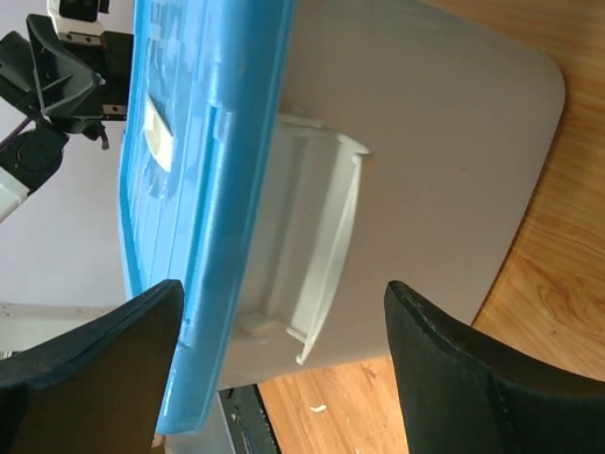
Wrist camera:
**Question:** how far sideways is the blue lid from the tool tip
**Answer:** 23 millimeters to the left

